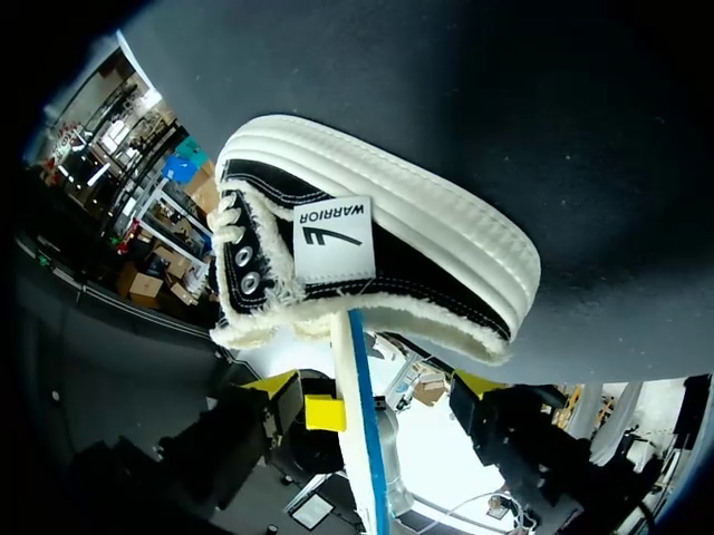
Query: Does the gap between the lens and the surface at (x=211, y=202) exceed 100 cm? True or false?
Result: false
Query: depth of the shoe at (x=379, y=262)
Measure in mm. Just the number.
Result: 91
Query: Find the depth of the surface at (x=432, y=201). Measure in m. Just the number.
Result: 0.089
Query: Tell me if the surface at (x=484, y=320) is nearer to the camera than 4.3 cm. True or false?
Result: false
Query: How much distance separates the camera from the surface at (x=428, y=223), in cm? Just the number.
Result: 8.7
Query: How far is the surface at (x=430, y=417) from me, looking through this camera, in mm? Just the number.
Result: 2782
